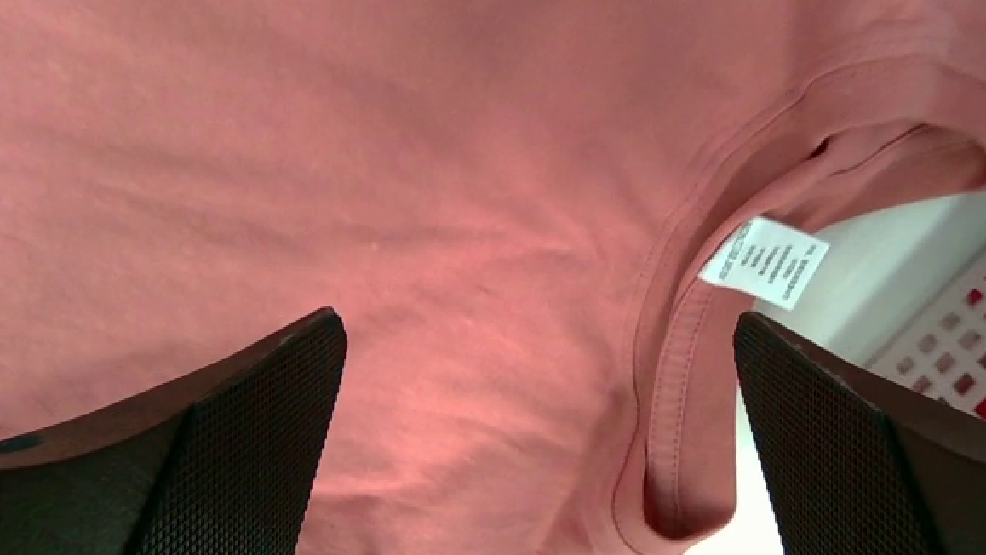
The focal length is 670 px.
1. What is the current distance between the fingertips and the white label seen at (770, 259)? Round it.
10 cm
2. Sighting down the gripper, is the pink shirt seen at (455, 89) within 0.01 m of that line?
No
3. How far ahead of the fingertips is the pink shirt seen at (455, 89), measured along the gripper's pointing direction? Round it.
8 cm
